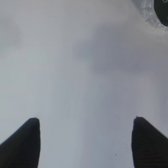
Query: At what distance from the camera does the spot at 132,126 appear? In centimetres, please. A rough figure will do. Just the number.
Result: 29
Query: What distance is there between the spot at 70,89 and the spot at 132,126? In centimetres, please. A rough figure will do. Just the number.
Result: 10
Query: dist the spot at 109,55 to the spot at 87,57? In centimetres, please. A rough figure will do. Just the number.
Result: 3
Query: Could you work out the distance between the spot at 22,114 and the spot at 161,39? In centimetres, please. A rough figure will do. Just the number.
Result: 21
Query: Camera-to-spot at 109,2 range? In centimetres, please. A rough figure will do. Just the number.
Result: 28
